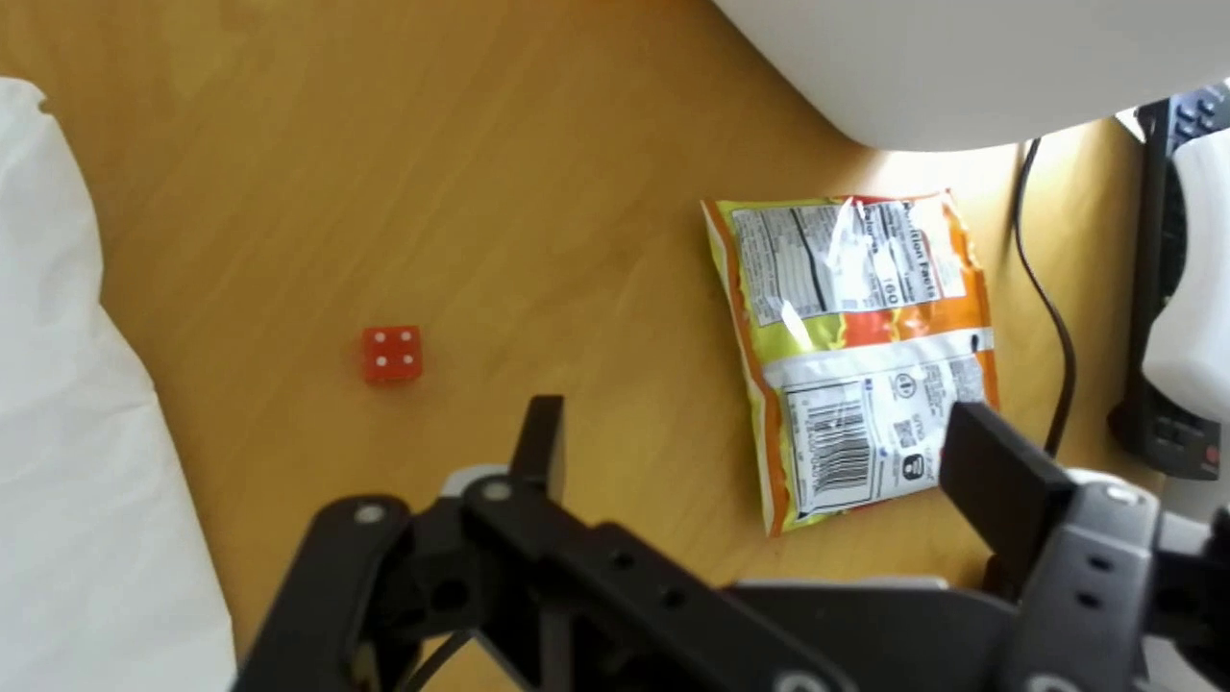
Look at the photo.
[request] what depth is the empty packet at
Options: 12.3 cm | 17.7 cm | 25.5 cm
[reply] 25.5 cm
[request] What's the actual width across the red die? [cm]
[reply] 1.7 cm.
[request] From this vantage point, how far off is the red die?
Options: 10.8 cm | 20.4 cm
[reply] 20.4 cm
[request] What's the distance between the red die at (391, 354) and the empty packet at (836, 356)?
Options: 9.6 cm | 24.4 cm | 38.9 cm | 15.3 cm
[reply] 15.3 cm
